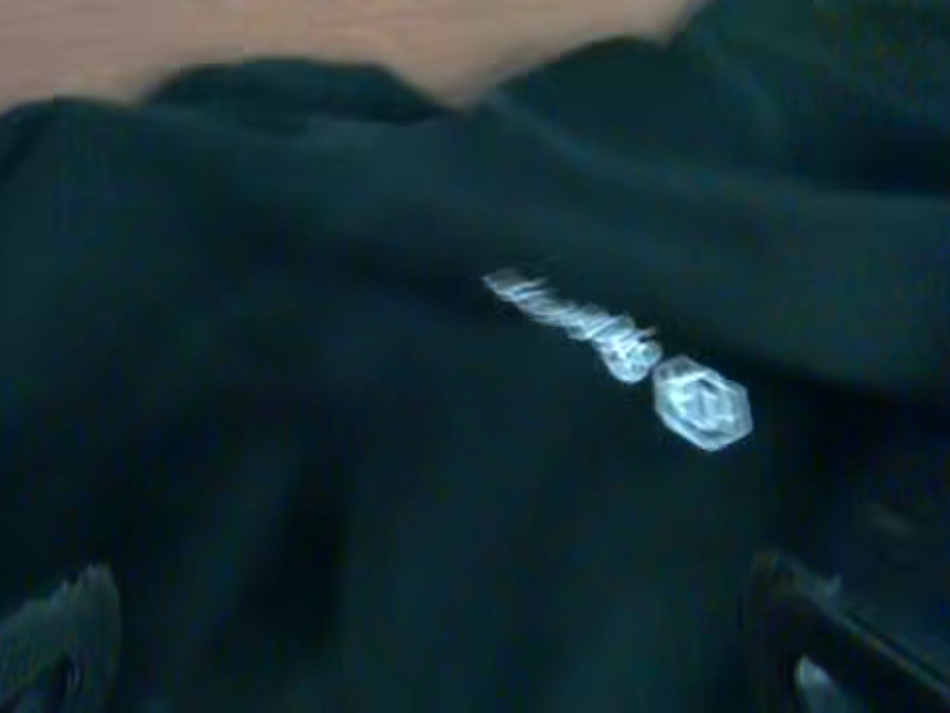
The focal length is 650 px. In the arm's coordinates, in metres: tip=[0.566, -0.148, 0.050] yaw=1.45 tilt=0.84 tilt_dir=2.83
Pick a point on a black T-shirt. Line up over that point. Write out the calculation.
Black T-shirt: pixel (238, 403)
Spot straight below the gripper: (381, 591)
Offset right in the picture ≈ -0.036 m
Offset up in the picture ≈ 0.042 m
Picture right, in the arm's axes = (cos(yaw), sin(yaw)) = (cos(1.45), sin(1.45)) = (0.121, 0.993)
Picture up, in the arm's axes = (-sin(yaw), cos(yaw)) = (-0.993, 0.121)
Move = offset right * picture right + offset up * picture up = -0.036 * (0.121, 0.993) + 0.042 * (-0.993, 0.121) = (-0.046, -0.031) m
New position = tip + move = (0.566, -0.148) + (-0.046, -0.031) = (0.520, -0.179) m
Length of the move = sqrt((-0.046)^2 + (-0.031)^2) = 0.055 m
Already lined up (within 0.02 m)? 0.055 >= 0.02, so no
